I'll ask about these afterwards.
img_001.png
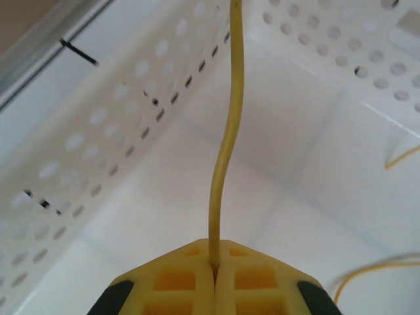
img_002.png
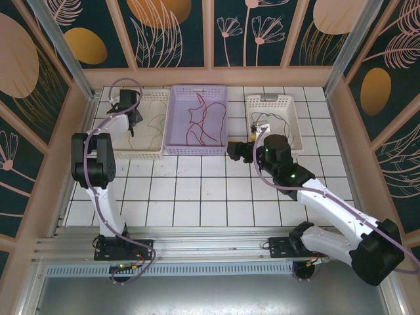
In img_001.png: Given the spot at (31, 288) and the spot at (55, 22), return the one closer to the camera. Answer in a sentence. Between the spot at (31, 288) and the spot at (55, 22), the one closer to the camera is the spot at (31, 288).
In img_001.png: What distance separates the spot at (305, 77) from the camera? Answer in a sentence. The camera is separated from the spot at (305, 77) by 192 mm.
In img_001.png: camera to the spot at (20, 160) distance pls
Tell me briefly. The depth at the spot at (20, 160) is 94 mm.
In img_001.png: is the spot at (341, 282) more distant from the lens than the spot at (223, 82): no
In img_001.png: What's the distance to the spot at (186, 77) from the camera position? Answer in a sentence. Along the camera's viewing axis, the spot at (186, 77) is 166 mm out.
